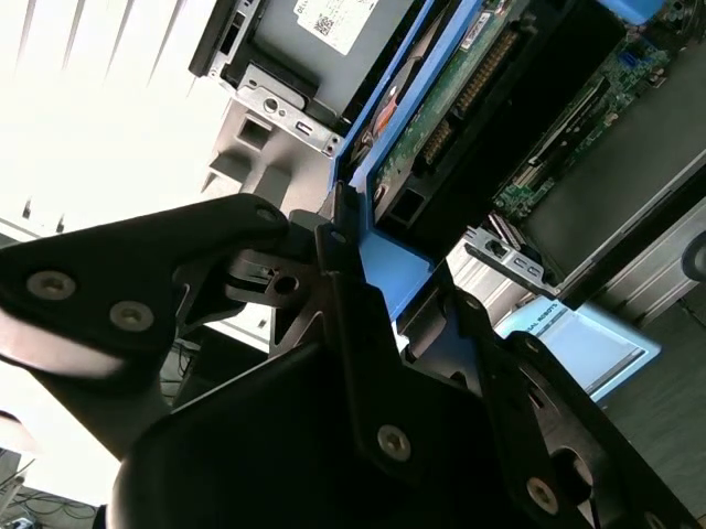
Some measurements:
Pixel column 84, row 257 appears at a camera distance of 7.3 cm.
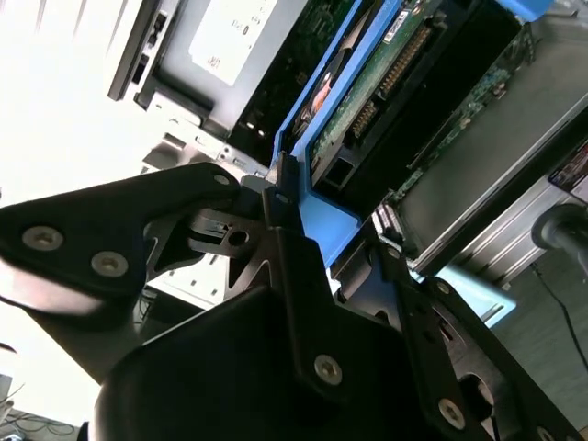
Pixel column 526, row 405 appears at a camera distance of 8.5 cm.
